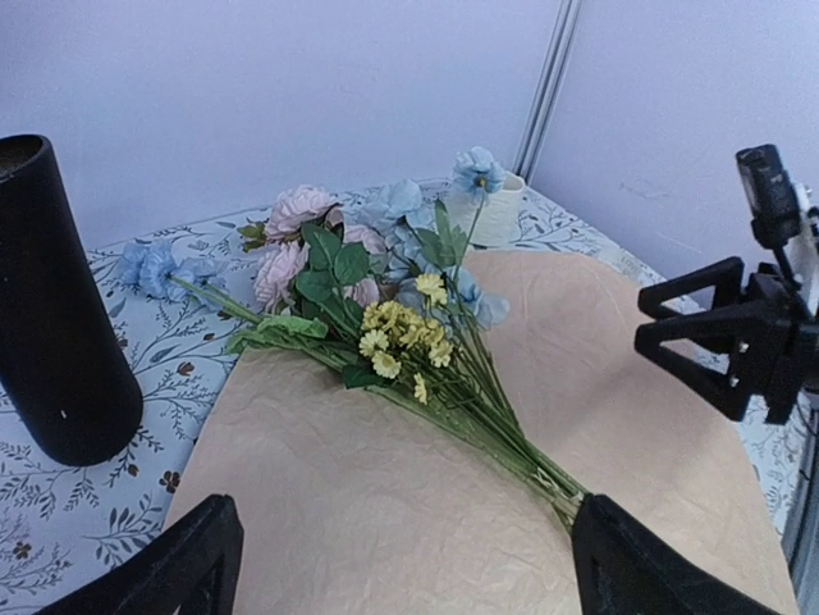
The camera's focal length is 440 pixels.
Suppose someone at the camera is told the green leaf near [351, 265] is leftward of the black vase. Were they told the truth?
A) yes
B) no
B

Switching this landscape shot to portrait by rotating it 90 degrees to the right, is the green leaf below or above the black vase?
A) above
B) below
B

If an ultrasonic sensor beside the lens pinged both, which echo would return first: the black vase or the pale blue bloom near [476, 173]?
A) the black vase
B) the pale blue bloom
A

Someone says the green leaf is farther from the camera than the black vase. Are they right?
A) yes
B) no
A

